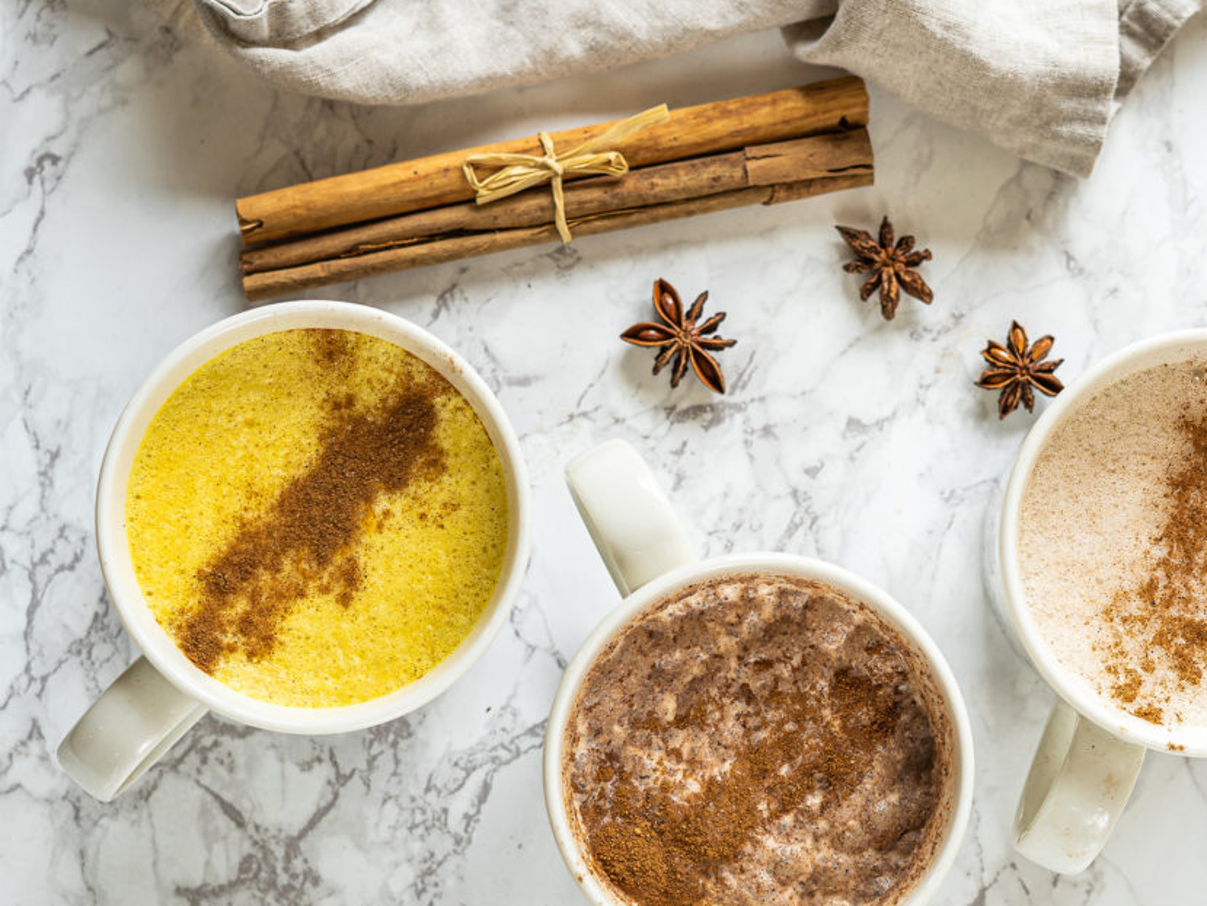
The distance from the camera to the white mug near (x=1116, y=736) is 0.359 m.
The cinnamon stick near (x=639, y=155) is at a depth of 0.389 m.
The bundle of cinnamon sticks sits 0.388 m from the camera.
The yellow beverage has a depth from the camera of 0.365 m.
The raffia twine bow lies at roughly 0.385 m from the camera.
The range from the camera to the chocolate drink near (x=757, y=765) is 0.376 m.
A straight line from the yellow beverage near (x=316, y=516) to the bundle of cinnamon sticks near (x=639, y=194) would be 0.101 m long.
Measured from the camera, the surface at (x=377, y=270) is 0.390 m away.
